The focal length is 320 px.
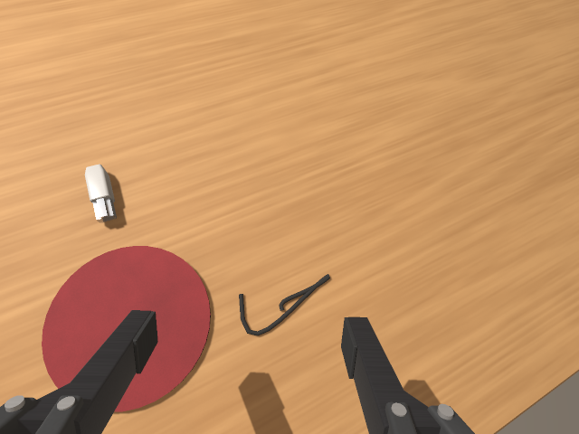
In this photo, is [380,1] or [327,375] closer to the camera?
[327,375]

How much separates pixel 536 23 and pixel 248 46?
0.354m

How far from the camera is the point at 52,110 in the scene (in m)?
0.266

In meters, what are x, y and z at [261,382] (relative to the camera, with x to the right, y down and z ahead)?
(-0.019, 0.110, 0.213)

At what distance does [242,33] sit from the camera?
32.3 centimetres

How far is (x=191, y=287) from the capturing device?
0.225 metres

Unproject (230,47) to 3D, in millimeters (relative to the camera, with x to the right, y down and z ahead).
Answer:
(-58, -167, 315)

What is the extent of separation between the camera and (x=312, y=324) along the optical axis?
230 mm

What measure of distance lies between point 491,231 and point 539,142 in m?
0.124

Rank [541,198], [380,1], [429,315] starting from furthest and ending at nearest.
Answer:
[380,1]
[541,198]
[429,315]

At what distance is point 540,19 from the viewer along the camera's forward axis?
1.290 feet

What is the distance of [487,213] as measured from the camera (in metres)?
0.282

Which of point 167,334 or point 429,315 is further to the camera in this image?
point 429,315

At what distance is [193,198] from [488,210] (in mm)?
255

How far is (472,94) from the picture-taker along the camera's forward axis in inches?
13.10

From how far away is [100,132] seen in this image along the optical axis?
10.40 inches

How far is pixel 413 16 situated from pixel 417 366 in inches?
14.40
